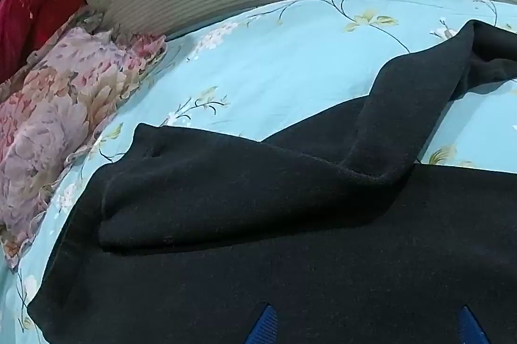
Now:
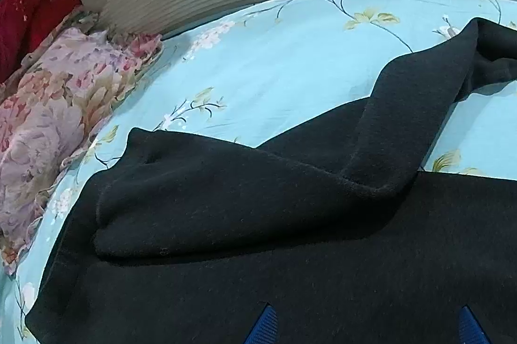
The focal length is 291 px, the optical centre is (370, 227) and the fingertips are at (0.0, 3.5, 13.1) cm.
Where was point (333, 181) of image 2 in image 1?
[333, 170]
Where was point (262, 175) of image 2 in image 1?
[264, 165]
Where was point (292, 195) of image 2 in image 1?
[293, 185]
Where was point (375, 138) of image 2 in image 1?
[373, 131]
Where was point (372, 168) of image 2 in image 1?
[371, 159]
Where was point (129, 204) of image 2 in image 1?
[133, 195]
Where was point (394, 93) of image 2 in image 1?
[392, 89]
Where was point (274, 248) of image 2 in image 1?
[275, 237]
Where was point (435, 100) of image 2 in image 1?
[431, 96]
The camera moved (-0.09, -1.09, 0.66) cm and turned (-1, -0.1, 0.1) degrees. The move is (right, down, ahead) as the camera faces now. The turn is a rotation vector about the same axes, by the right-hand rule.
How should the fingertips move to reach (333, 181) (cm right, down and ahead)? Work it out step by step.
Match in image 1: (333, 170)
Lens distortion: small
Without the rotation = (333, 170) rotated by (1, 0.1, -0.1) degrees = (333, 165)
Disparity in y = 165 - 181 = -16 px
Pixels from centre = 165 - 227 = -62 px
Depth = (focal length × move down - pixels from centre × move ahead) / disparity = (291 × (-1.09) - (-62) × 0.66) / (-16) = (-317.19 - (-40.92)) / (-16) = -276.27 / (-16) = 17.3 cm
Right of the camera = (x - centre x) × depth / focal length = (333 - 370) × 17.3 / 291 = -2.2 cm
Down from the camera = (y - centre y) × depth / focal length = (181 - 227) × 17.3 / 291 = -2.7 cm
From the fingertips = (right, down, depth) - fingertips = (-2.2, -2.7, 17.3) - (0.0, 3.5, 13.1) = (-2.2, -6.2, 4.2) cm
Would the fingertips close on that exact spot? no
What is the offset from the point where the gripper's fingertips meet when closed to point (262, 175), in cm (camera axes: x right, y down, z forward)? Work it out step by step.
Match in image 1: (264, 165)
Lens distortion: small
Without the rotation = (264, 165) rotated by (1, 0.1, -0.1) degrees = (264, 160)
Disparity in y = 160 - 175 = -15 px
Pixels from centre = 160 - 227 = -67 px
Depth = (focal length × move down - pixels from centre × move ahead) / disparity = (291 × (-1.09) - (-67) × 0.66) / (-15) = (-317.19 - (-44.22)) / (-15) = -272.97 / (-15) = 18.2 cm
Right of the camera ≈ -7.1 cm
Down from the camera ≈ -3.5 cm
From the fingertips = (right, down, depth) - fingertips = (-7.1, -3.5, 18.2) - (0.0, 3.5, 13.1) = (-7.1, -7.0, 5.1) cm
Would the fingertips close on that exact spot? no
